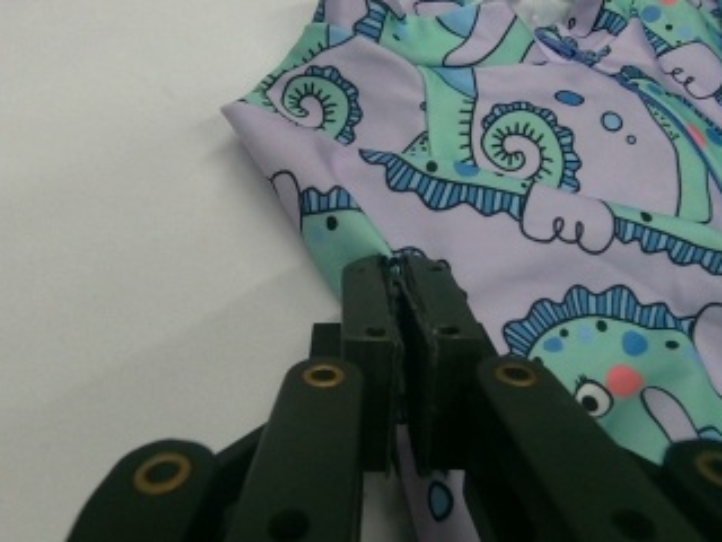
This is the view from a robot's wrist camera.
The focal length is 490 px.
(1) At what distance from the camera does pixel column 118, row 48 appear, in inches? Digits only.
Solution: 5.7
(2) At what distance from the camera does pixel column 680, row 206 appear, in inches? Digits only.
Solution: 4.8
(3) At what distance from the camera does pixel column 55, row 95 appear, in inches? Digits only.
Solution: 5.2
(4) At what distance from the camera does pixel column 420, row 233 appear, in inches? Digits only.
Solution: 4.1
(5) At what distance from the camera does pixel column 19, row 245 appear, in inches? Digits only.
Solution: 4.3
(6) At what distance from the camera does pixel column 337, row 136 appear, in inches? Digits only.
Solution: 4.9
